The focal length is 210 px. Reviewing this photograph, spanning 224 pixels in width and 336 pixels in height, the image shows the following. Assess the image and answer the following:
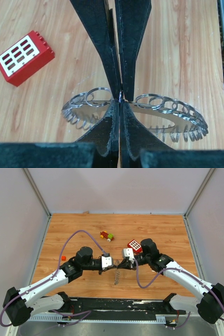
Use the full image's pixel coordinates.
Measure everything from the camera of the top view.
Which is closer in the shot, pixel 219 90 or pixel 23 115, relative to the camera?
pixel 219 90

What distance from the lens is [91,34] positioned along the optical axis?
115mm

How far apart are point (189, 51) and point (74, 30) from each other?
0.234m

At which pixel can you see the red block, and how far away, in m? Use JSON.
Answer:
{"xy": [24, 57], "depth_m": 0.400}

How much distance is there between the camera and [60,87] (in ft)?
1.300

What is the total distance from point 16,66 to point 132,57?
33.4 cm

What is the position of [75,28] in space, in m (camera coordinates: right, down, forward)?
(-0.077, -0.117, 0.438)

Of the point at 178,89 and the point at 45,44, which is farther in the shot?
the point at 45,44

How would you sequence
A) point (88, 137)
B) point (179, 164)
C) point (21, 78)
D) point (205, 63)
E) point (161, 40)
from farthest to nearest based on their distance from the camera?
point (21, 78) → point (161, 40) → point (205, 63) → point (88, 137) → point (179, 164)

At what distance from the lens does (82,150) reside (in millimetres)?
35

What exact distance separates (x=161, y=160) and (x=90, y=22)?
9.1 centimetres

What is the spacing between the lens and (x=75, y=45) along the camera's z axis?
42.1cm

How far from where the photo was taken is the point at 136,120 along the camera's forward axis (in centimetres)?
10.7

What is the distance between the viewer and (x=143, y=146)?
0.250 ft

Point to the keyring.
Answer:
(155, 102)

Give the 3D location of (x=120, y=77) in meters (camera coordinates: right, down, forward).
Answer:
(0.006, -0.004, 0.137)

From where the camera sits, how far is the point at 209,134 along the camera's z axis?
0.996 feet

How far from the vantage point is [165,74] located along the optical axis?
35.4 centimetres

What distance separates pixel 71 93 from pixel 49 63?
3.37 inches
